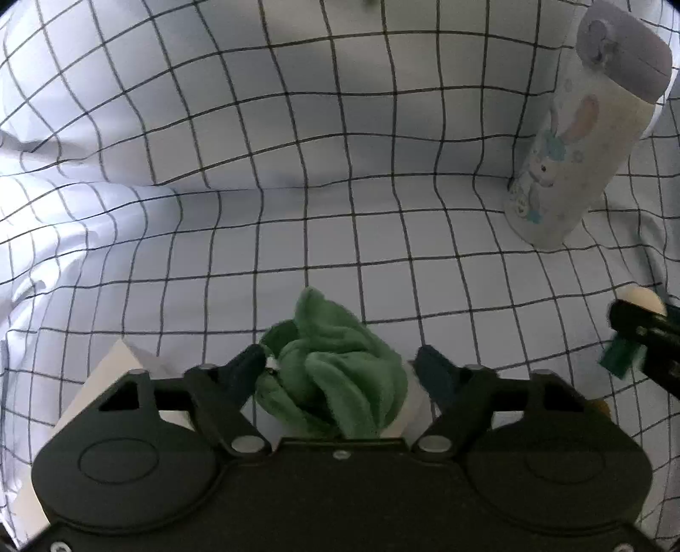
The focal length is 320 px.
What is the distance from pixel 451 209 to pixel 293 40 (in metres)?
0.17

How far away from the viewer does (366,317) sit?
0.646 feet

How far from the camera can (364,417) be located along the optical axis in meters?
0.11

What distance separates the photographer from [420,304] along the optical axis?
0.20 m

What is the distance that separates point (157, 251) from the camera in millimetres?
221

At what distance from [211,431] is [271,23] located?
0.655 feet

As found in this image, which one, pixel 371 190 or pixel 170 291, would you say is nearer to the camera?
pixel 170 291

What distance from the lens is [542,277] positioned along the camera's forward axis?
0.658ft

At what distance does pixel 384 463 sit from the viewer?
0.05 m

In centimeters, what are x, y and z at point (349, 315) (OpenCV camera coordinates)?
(0.3, 1.7, 14.5)

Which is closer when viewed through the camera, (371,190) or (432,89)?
(432,89)

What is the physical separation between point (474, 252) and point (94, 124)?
29.2 centimetres

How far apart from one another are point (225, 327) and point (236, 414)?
13.7cm

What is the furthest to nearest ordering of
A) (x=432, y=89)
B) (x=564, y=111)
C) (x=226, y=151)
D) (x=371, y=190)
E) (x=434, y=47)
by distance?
(x=371, y=190) > (x=226, y=151) > (x=432, y=89) > (x=434, y=47) > (x=564, y=111)

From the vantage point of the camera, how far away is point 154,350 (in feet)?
0.61

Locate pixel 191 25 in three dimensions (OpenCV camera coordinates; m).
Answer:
(-0.090, -0.150, 0.127)

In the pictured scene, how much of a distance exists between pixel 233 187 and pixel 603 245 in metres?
0.31

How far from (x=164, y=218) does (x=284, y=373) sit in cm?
19.1

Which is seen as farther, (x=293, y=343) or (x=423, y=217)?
(x=423, y=217)

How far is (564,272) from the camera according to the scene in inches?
7.91

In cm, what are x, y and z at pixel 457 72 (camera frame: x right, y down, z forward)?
(7.8, -13.9, 17.2)

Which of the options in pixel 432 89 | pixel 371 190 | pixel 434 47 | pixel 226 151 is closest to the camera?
pixel 434 47

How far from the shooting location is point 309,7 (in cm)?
13.3
